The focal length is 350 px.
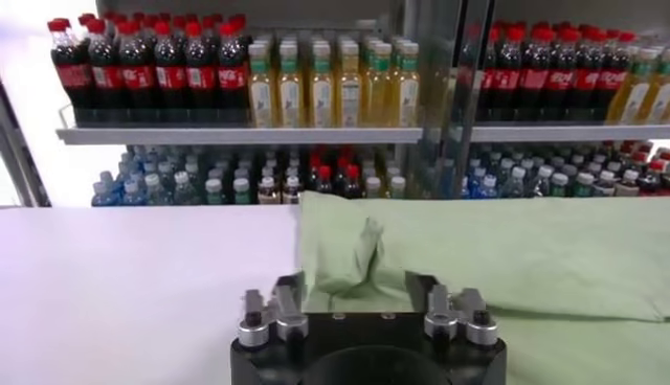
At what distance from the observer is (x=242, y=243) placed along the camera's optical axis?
308 mm

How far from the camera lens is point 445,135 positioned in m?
0.80

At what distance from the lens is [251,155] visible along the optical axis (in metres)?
1.09

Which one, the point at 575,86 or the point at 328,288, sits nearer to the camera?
the point at 328,288

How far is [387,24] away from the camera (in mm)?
1106

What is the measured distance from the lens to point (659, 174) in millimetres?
1009

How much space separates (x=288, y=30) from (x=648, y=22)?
4.009 ft

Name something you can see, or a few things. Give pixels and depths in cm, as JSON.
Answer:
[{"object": "shirt", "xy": [503, 262], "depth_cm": 29.3}]

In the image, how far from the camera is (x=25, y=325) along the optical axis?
22.3cm

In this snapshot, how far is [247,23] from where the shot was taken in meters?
1.06

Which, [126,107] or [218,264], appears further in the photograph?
[126,107]

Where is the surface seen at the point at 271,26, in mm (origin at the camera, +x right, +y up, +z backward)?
(-198, 533, -1071)

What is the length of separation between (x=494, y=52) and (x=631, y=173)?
577 mm

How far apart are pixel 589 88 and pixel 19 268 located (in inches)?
45.37

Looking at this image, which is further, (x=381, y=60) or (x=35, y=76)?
(x=35, y=76)

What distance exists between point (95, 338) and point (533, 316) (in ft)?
0.96

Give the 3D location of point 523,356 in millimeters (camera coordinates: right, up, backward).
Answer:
(117, -98, -211)

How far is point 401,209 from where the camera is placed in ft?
1.19
